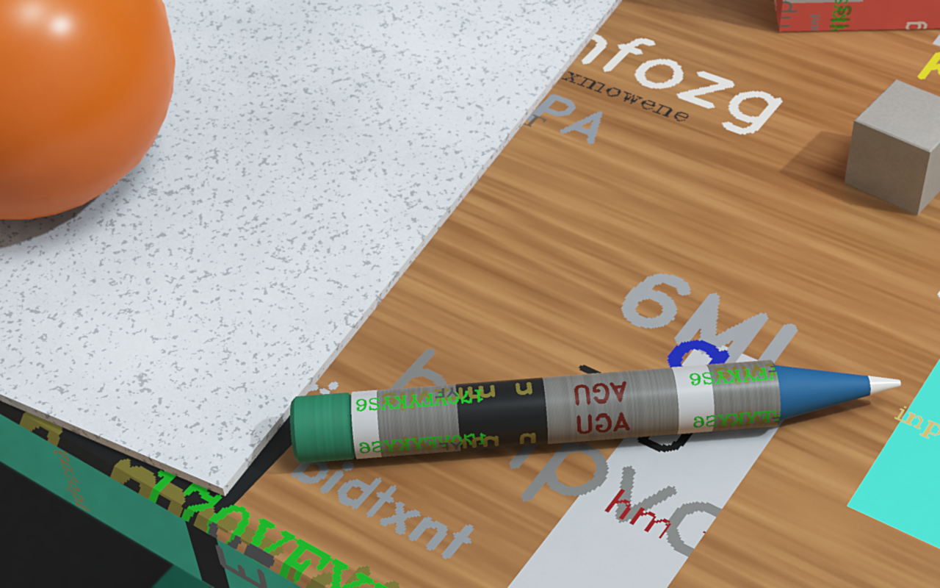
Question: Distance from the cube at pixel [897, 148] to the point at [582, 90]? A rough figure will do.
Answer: 10 cm

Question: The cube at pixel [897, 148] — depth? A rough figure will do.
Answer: 40 cm

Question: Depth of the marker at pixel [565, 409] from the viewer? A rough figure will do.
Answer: 35 cm

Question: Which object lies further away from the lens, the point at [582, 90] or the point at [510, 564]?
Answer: the point at [582, 90]

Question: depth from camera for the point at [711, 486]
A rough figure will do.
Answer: 35 cm

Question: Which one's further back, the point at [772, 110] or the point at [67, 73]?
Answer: the point at [772, 110]

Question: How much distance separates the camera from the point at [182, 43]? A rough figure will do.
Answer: 47 cm

